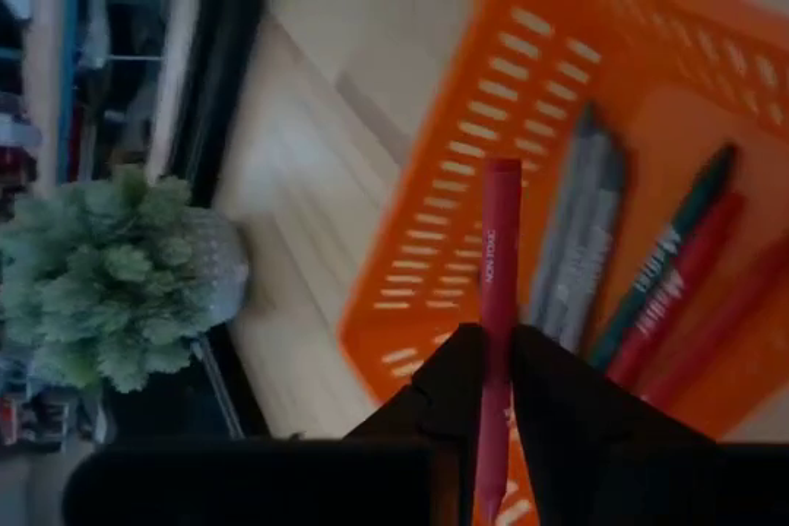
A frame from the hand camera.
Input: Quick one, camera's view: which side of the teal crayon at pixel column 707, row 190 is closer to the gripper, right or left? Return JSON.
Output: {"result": "left"}
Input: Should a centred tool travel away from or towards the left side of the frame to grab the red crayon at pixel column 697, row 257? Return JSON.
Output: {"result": "away from"}
